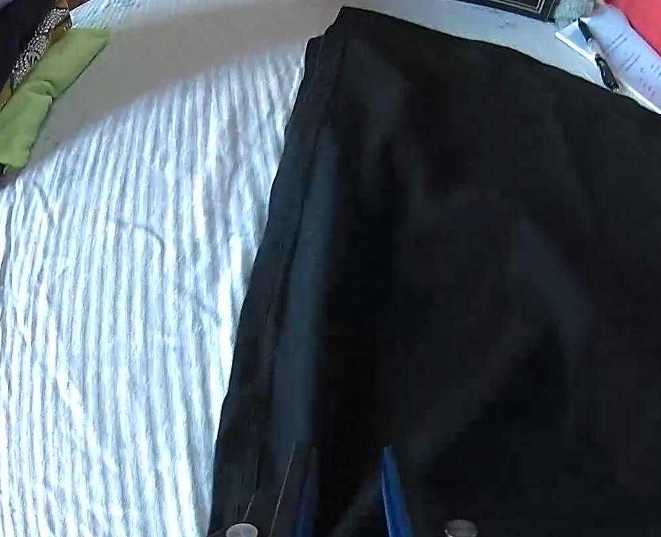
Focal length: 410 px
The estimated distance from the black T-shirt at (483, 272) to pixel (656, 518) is 5.8 inches.
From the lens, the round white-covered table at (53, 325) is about 6.6 inches away.
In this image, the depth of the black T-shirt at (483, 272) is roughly 6.9 inches.
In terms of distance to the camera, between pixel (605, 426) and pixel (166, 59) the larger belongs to pixel (166, 59).
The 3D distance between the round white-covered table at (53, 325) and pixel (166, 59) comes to 9.3 inches.
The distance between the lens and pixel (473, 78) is 10.0 inches.
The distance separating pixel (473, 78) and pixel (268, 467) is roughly 10.7 inches.
